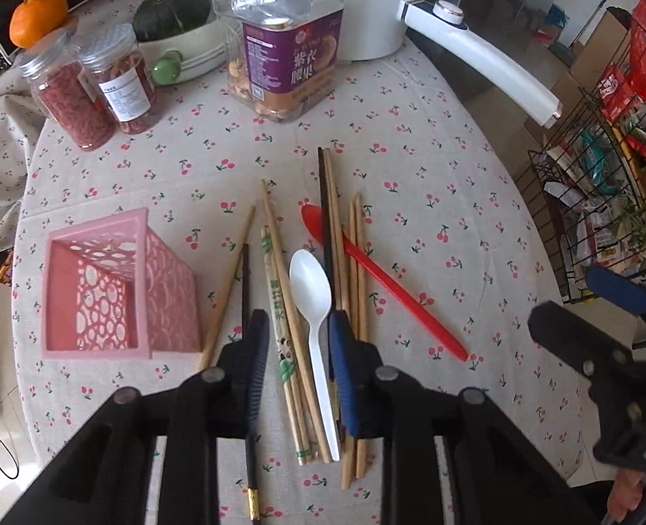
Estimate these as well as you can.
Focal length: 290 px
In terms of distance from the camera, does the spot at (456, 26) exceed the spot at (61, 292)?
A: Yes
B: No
A: Yes
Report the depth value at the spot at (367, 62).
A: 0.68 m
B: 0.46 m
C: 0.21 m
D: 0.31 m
D: 0.31 m
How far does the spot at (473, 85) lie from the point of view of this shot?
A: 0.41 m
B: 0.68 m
B: 0.68 m
